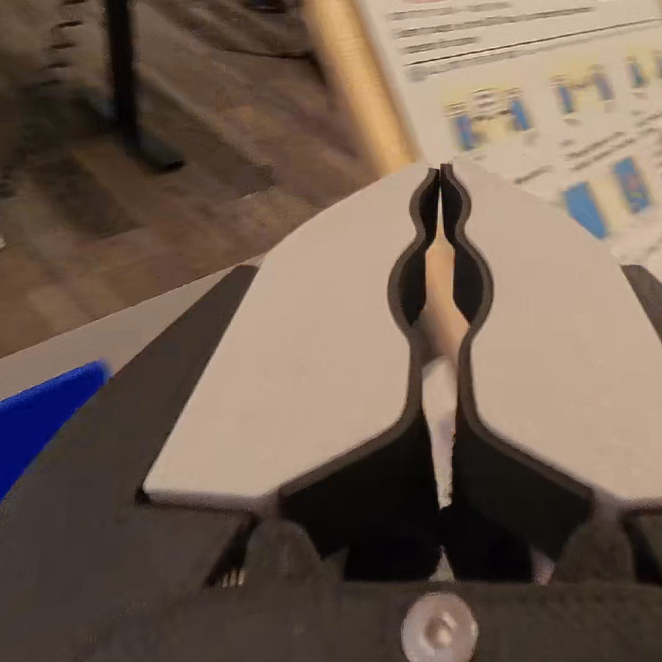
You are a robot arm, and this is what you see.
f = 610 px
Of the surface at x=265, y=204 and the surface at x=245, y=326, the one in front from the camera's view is the surface at x=245, y=326.
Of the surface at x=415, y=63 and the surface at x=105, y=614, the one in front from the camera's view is the surface at x=105, y=614.
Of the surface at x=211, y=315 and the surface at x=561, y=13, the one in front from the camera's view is the surface at x=211, y=315.
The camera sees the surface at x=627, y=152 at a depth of 12.4 inches.
